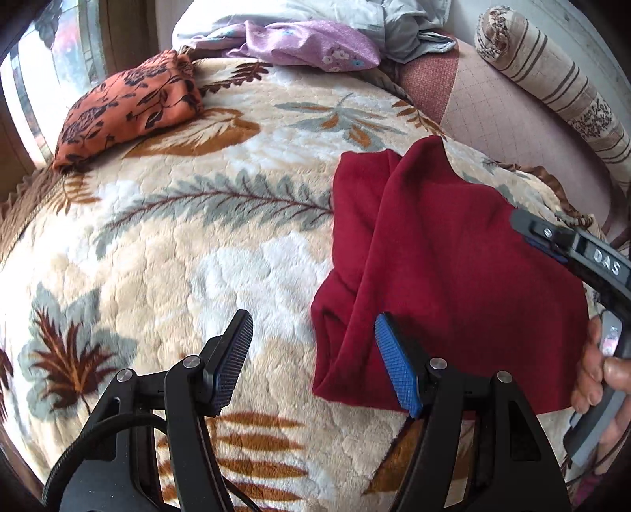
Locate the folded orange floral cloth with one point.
(130, 106)
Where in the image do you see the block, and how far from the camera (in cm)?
I don't see the block anywhere in the frame.
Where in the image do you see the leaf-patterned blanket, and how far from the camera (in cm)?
(205, 244), 17.1 cm
